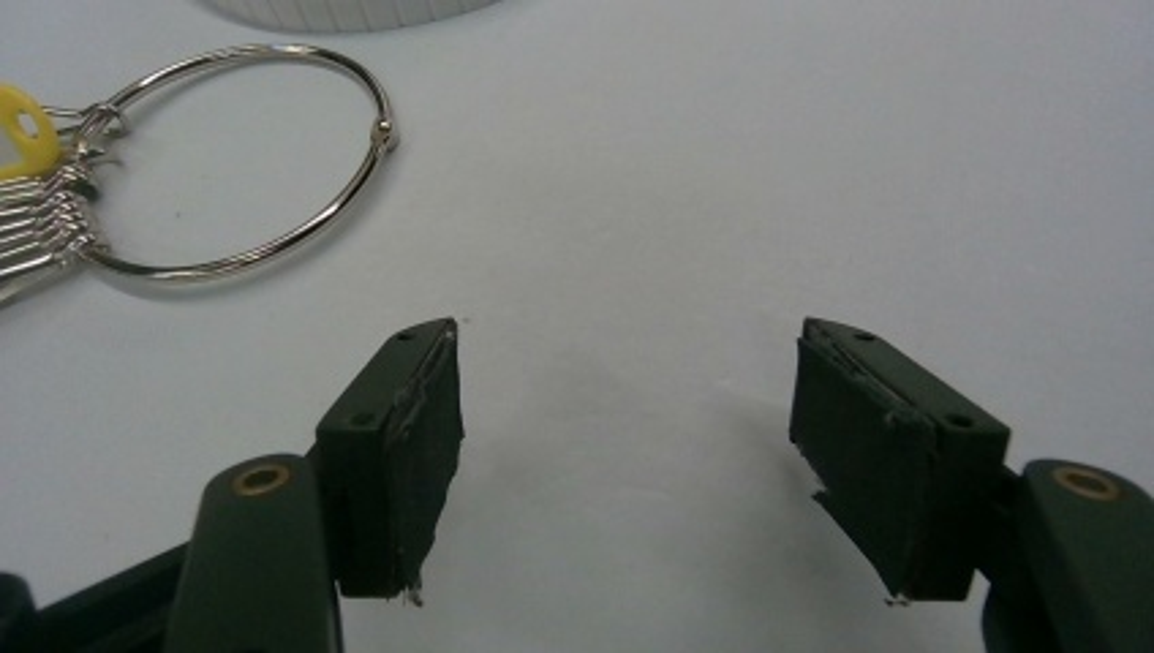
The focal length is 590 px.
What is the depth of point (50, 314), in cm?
13.9
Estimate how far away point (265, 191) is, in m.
0.156
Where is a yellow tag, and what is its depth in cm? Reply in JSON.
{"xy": [36, 145], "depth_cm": 14.9}
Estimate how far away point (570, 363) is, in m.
0.126
